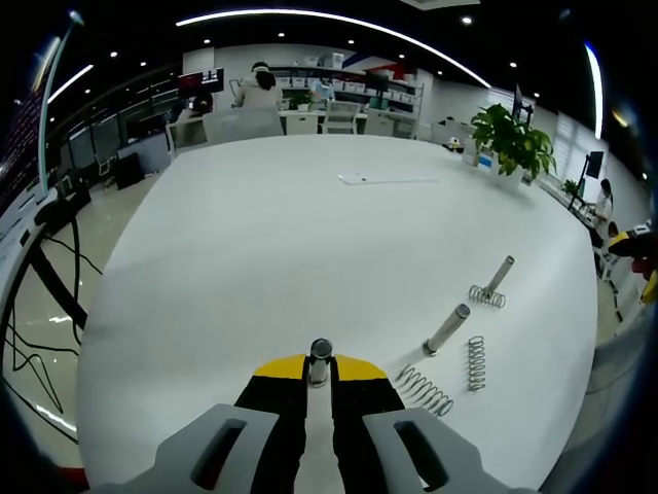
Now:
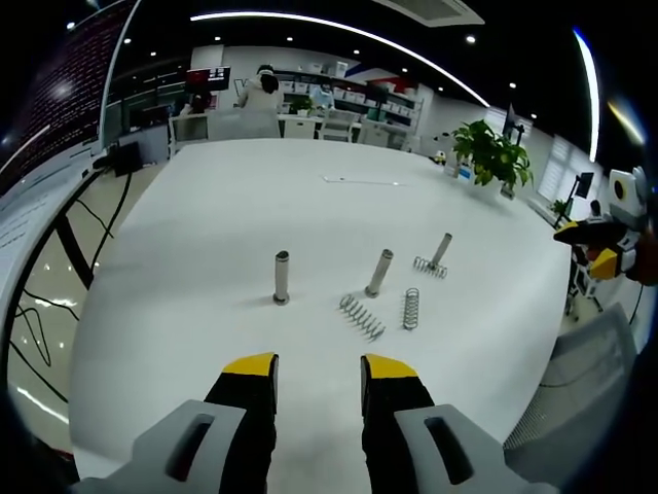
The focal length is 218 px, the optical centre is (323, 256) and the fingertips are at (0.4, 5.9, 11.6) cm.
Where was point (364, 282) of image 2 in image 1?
[419, 333]
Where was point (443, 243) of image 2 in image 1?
[502, 269]
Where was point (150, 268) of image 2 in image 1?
[140, 329]
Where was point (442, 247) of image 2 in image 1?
[501, 273]
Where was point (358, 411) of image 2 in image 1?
out of view
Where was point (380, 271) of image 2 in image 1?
[449, 328]
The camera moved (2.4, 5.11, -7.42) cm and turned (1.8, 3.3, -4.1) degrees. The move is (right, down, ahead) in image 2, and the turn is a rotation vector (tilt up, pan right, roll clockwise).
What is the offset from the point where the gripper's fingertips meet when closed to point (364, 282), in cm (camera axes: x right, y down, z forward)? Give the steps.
Match in image 1: (419, 333)
Lens distortion: too large to triangulate
Depth ≈ 25.2 cm
Right of the camera = (x − centre x) × depth ÷ focal length = (364 − 323) × 25.2 ÷ 218 = 4.7 cm
Down from the camera = (y − centre y) × depth ÷ focal length = (282 − 256) × 25.2 ÷ 218 = 3.0 cm
From the fingertips = (right, down, depth) − fingertips = (4.7, 3.0, 25.2) − (0.4, 5.9, 11.6) = (4.3, -2.9, 13.6) cm
Would closing now pinch that exact spot? no
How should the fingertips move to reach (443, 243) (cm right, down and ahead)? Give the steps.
Match in image 1: (502, 269)
Lens distortion: too large to triangulate
Depth ≈ 26.6 cm
Right of the camera ≈ 16.5 cm
Down from the camera ≈ -1.8 cm
From the fingertips = (right, down, depth) − fingertips = (16.5, -1.8, 26.6) − (0.4, 5.9, 11.6) = (16.1, -7.7, 15.0) cm
Would closing now pinch that exact spot? no
